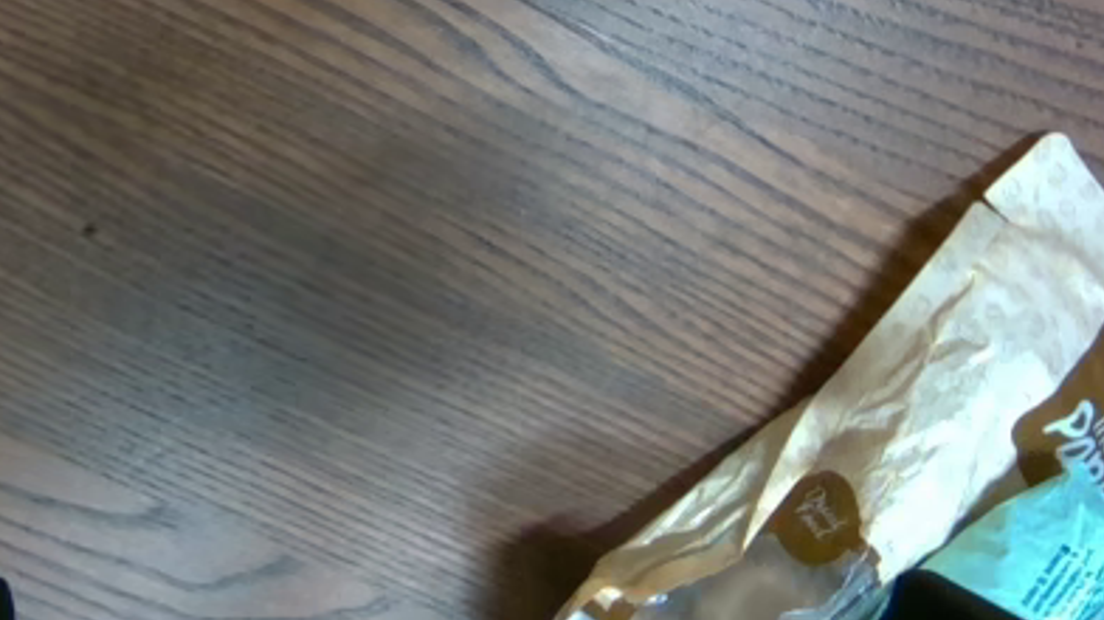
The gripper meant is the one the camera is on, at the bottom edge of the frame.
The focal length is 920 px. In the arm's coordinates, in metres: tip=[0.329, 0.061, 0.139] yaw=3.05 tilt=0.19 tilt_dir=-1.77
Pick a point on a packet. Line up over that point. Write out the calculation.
Packet: pixel (1035, 367)
Where the gripper would land: (417, 268)
Error right in the image ≈ 0.152 m
Error up in the image ≈ -0.018 m
Image right, in the arm's axes = (cos(yaw), sin(yaw)) = (cos(3.05), sin(3.05)) = (-0.996, 0.091)
Image up, in the arm's axes = (-sin(yaw), cos(yaw)) = (-0.091, -0.996)
Move = error right · image right + error up · image up = 0.152 · (-0.996, 0.091) + (-0.018) · (-0.091, -0.996) = (-0.150, 0.032) m
Goal = tip + move = (0.329, 0.061) + (-0.150, 0.032) = (0.179, 0.093) m
Length of the move = √((-0.150)² + 0.032²) = 0.153 m
Lined up before the move (within 0.02 m)? 0.153 ≥ 0.02, so no
